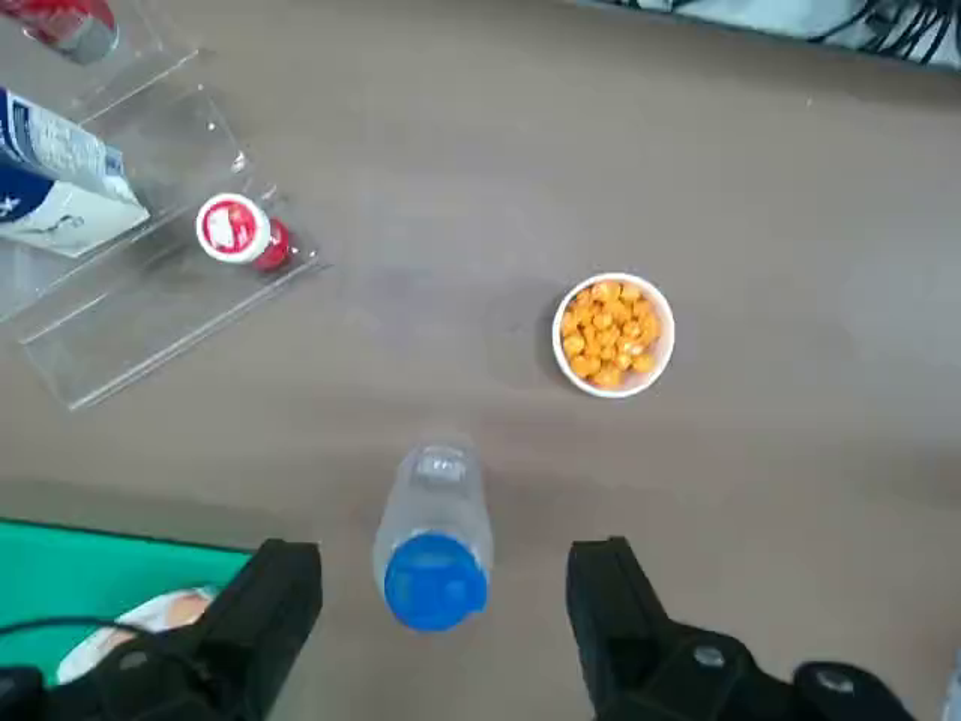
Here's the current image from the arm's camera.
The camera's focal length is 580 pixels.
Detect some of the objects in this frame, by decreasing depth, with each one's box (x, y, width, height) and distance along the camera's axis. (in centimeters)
1. green mat: [0, 520, 252, 163], 59.2 cm
2. clear plastic tray: [15, 176, 306, 234], 58.1 cm
3. clear plastic tray: [0, 74, 249, 247], 56.9 cm
4. white bowl: [551, 272, 123, 126], 56.3 cm
5. clear plastic tray: [0, 0, 198, 123], 55.9 cm
6. red bottle: [195, 194, 96, 76], 47.5 cm
7. blue white carton: [0, 87, 150, 171], 43.3 cm
8. clear bottle blue cap: [384, 532, 104, 100], 36.9 cm

